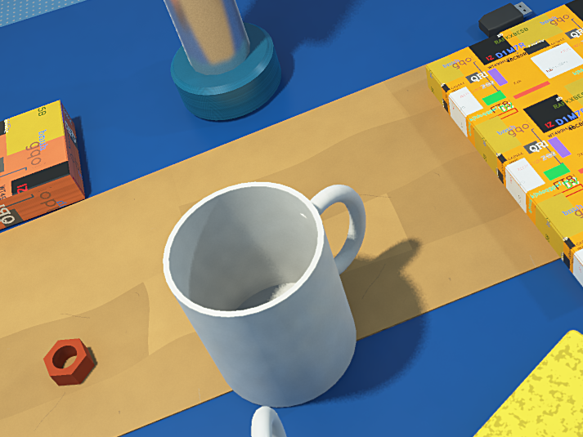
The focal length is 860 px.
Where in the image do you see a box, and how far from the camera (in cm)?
[24, 167], 63.9 cm

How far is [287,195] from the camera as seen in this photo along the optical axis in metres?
0.472

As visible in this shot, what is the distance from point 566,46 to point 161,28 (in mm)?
348

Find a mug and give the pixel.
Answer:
(255, 267)

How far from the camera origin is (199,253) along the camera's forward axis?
0.494 m

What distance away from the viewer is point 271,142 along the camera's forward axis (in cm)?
63.9

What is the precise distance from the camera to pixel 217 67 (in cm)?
64.3

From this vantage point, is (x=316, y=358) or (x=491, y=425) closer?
(x=491, y=425)

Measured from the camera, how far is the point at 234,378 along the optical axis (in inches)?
19.29

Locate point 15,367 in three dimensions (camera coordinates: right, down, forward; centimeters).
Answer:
(-18.0, 9.7, 56.4)

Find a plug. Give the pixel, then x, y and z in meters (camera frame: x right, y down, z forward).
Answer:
(504, 18), at (0.161, -0.152, 0.652)

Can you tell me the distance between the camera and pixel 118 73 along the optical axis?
0.733 metres

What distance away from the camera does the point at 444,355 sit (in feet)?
1.643

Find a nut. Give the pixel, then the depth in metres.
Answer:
(62, 355), 0.553 metres

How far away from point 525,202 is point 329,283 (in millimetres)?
158

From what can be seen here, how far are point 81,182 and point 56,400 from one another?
180 mm

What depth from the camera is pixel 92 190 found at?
65.2 centimetres

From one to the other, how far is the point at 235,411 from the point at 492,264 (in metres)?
0.180

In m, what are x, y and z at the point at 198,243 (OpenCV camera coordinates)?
(-0.053, 0.014, 0.490)

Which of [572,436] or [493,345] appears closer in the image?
[572,436]

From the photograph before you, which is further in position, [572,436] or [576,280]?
[576,280]
